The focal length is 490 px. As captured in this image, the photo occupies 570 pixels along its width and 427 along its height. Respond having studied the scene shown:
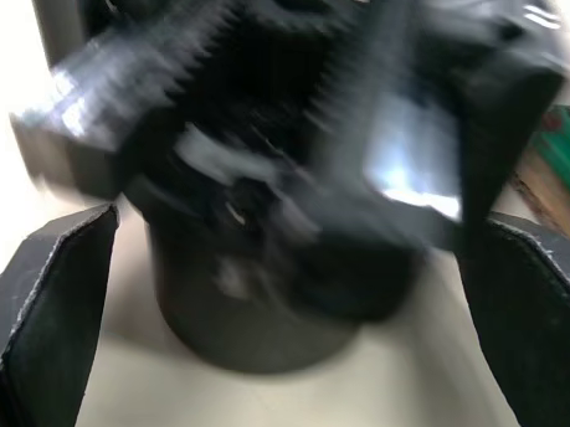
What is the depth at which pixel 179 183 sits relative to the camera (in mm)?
58

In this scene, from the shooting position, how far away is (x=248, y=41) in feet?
0.215

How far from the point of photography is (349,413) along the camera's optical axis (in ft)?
0.293

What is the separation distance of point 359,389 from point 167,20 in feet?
0.235

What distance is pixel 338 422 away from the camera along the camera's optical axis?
0.288ft

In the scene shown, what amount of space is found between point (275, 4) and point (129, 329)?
6.7cm

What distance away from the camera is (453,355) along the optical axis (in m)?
0.101

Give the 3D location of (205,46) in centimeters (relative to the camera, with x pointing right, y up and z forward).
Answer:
(-1.0, 2.1, 6.1)

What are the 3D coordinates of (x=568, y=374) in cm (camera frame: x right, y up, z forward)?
(3.7, -2.1, 6.9)

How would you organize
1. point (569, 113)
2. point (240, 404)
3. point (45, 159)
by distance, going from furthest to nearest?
point (569, 113)
point (240, 404)
point (45, 159)

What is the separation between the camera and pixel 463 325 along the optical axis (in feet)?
0.347

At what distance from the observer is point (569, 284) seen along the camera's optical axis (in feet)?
0.227

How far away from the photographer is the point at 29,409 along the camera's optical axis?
0.198 ft

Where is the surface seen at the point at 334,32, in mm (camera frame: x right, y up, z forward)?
(6, 24, 64)

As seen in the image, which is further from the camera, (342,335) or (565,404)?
(342,335)

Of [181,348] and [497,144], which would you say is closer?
[497,144]

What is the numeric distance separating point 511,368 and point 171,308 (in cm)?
5.8

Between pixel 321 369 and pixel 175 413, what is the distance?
1.10 inches

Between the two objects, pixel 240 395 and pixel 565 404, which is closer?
pixel 565 404

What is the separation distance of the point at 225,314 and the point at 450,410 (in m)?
0.046

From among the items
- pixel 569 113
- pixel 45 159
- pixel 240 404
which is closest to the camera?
pixel 45 159

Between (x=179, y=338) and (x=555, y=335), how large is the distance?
2.50 inches

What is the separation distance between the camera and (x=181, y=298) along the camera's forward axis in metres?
0.084
